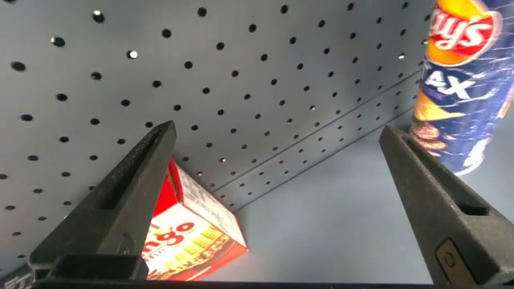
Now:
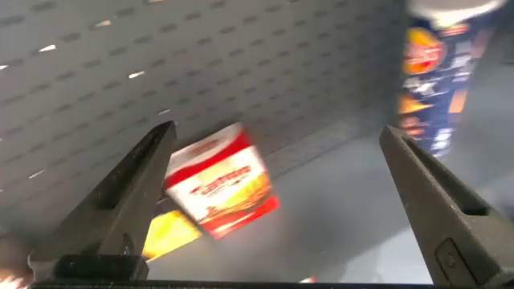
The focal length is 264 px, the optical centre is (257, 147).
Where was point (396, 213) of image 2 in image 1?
[406, 262]
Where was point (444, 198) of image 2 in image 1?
on the gripper
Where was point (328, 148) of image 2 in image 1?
[312, 162]
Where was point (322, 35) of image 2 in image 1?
[284, 9]
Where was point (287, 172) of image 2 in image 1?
[259, 197]
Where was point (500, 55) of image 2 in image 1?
out of view
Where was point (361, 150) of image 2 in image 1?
[357, 162]
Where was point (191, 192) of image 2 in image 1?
hidden
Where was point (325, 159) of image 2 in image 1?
[309, 176]
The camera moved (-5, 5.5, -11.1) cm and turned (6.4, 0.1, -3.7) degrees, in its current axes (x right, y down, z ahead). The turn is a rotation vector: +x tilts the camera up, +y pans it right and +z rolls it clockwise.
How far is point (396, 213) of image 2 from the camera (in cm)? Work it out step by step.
In image 1: (406, 262)
Lens distortion: small
Without the rotation = (406, 262) rotated by (-6.4, -0.1, 3.7) degrees = (405, 309)
Shift in y = 309 - 213 = 96 px
Pixels from centre = 309 - 147 = 162 px
Depth = (focal length · move down - pixels from centre · move ahead) / shift = (264 · 5.5 - 162 · (-11.1)) / 96 = (1452 - (-1798.2)) / 96 = 3250.2 / 96 = 33.9 cm
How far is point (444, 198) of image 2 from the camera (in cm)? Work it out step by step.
In image 1: it moves with the camera, so can't triangulate
Estimated depth ≈ 8.3 cm
